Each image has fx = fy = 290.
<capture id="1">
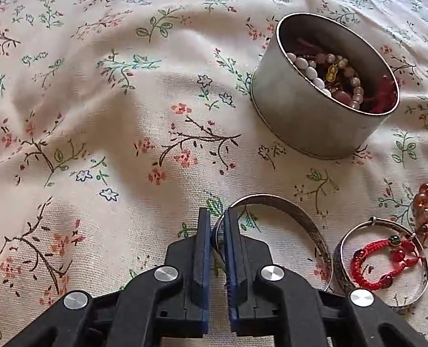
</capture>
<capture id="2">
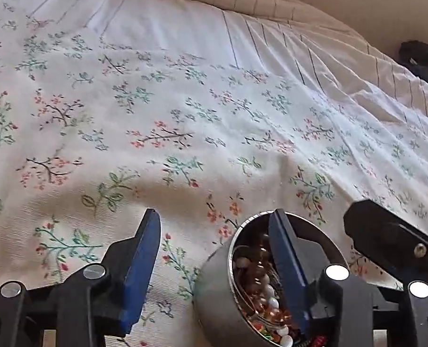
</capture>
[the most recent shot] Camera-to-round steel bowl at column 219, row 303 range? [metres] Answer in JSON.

{"estimate_m": 0.152}

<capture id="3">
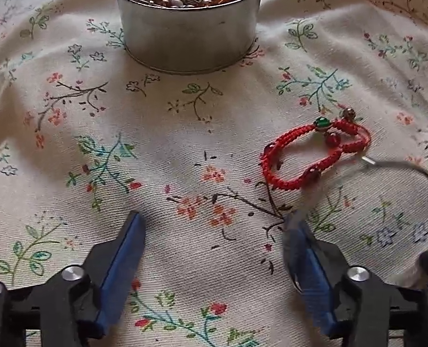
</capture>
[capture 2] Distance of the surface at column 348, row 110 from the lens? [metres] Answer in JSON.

{"estimate_m": 0.481}

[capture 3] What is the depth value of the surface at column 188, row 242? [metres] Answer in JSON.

{"estimate_m": 0.121}

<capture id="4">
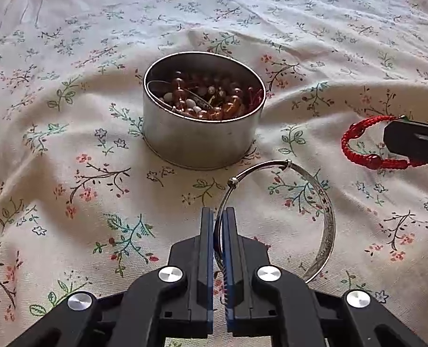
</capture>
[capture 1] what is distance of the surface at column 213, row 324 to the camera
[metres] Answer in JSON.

{"estimate_m": 0.117}

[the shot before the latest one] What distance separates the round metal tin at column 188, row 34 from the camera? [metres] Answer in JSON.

{"estimate_m": 0.150}

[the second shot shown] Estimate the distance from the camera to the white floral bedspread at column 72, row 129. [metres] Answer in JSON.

{"estimate_m": 0.239}

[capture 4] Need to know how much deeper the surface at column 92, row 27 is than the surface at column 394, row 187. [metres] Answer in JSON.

{"estimate_m": 0.162}

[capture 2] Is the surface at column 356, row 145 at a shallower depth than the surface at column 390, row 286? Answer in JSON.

{"estimate": false}

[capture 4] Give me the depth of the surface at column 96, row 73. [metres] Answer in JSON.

{"estimate_m": 0.259}

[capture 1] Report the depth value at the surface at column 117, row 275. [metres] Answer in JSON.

{"estimate_m": 0.113}

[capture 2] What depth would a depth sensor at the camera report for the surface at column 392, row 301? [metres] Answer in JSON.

{"estimate_m": 0.072}

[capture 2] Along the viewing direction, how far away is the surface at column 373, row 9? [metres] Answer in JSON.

{"estimate_m": 0.834}

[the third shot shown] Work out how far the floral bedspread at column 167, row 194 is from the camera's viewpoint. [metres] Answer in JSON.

{"estimate_m": 0.131}

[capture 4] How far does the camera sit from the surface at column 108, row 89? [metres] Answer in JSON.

{"estimate_m": 0.259}

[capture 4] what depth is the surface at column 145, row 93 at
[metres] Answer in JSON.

{"estimate_m": 0.202}

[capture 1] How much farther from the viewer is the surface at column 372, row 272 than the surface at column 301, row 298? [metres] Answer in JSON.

{"estimate_m": 0.071}

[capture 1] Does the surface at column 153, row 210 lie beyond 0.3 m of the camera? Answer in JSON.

{"estimate": false}

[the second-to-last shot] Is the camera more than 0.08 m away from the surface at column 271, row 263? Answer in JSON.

{"estimate": true}

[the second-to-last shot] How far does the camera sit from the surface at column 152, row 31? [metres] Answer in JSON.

{"estimate_m": 0.151}

